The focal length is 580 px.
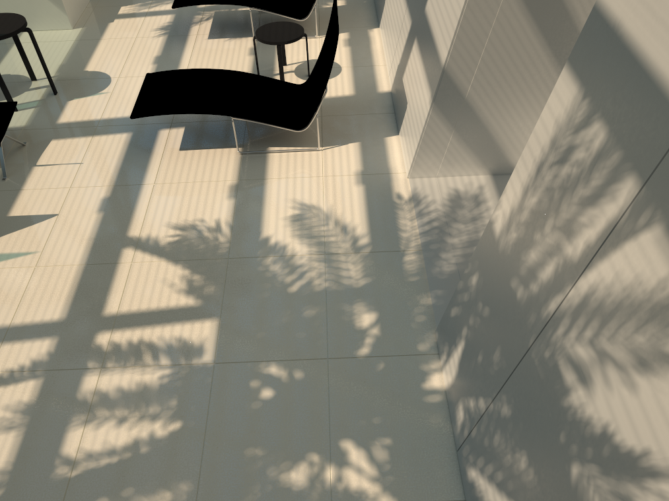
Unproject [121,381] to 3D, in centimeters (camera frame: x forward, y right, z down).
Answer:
(399, -152, 92)

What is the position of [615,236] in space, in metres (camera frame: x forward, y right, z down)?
(2.32, 1.11, -0.05)

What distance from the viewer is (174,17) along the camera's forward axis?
886cm

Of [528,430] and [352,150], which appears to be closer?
[528,430]

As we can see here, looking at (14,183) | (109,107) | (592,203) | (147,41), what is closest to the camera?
(592,203)

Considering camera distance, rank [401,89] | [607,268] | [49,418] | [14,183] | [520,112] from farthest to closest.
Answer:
[401,89] → [14,183] → [520,112] → [49,418] → [607,268]

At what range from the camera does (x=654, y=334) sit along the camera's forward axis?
6.49 ft

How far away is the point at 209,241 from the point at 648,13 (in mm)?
3647

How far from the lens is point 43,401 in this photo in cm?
388

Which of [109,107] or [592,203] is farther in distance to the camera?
[109,107]

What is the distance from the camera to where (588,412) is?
225 centimetres

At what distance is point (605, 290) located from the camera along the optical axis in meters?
2.30

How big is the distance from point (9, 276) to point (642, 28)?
473 cm

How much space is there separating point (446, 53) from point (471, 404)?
298 cm

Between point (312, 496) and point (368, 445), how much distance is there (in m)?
0.49

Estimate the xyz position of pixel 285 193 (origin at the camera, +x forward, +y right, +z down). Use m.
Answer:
(5.62, -0.46, -0.52)

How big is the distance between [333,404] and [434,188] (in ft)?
8.53

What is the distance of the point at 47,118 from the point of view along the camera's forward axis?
22.4ft

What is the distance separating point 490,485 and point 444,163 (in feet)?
11.1

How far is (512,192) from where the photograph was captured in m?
3.32

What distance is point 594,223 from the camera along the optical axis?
248cm

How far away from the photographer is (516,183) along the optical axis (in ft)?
10.8

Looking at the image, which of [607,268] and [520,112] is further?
[520,112]
